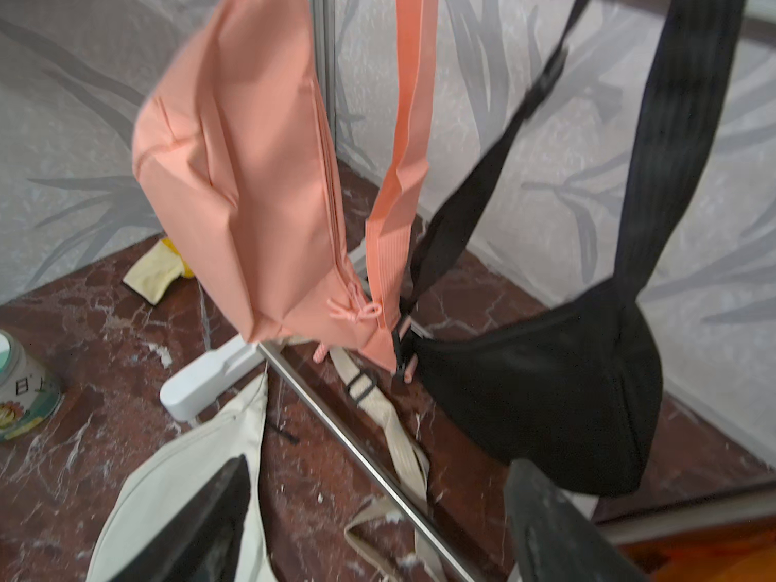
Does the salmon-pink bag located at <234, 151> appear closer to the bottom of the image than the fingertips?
No.
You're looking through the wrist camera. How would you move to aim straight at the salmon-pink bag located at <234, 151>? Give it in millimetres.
93 millimetres left; 54 millimetres up.
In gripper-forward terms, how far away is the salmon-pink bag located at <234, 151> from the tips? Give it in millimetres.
About 170 millimetres.
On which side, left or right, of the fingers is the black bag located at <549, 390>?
Right.
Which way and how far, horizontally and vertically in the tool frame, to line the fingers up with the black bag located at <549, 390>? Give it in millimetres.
129 millimetres right; 100 millimetres down.
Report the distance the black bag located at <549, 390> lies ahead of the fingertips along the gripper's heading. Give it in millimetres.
About 135 millimetres.
